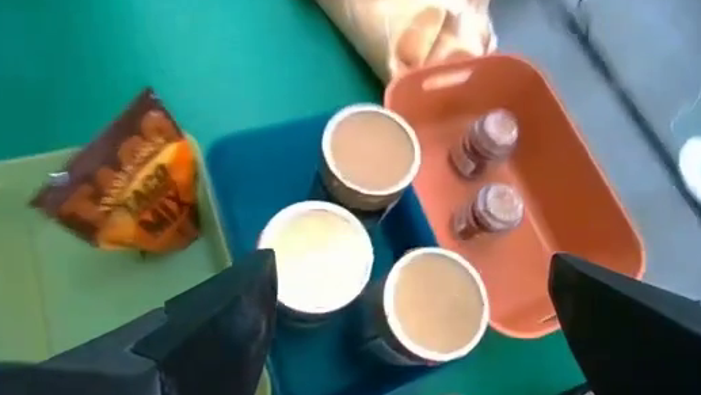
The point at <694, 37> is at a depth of 213.5 cm.
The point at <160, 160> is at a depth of 26.0 cm.
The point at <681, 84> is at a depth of 196.6 cm.
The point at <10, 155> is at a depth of 33.3 cm.
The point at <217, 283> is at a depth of 8.8 cm.
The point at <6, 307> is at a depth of 27.3 cm.
